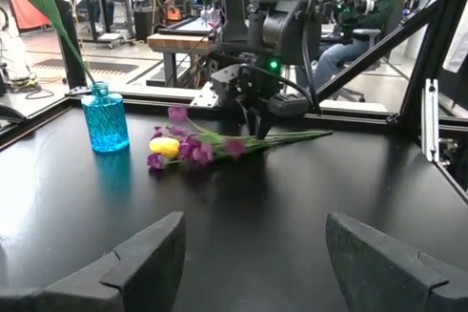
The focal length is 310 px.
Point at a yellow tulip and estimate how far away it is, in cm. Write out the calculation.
Pixel: (163, 144)
Edge pixels: (150, 147), (178, 147)
Apparent size = 178 - 150 = 28 px
Actual size ≈ 4.4 cm
Distance from the camera = focal length * actual size / apparent size = 310 * 4.4 / 28 = 48.7 cm
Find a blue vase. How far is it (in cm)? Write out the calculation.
Pixel: (103, 106)
Edge pixels: (97, 82), (113, 150)
Apparent size = sqrt((113 - 97)^2 + (150 - 82)^2) = 70 px
Actual size ≈ 11.3 cm
Distance from the camera = focal length * actual size / apparent size = 310 * 11.3 / 70 = 50.0 cm
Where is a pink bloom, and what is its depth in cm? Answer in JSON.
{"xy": [234, 148], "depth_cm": 49.4}
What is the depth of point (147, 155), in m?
0.51
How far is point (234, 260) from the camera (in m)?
0.33
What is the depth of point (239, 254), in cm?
33.5
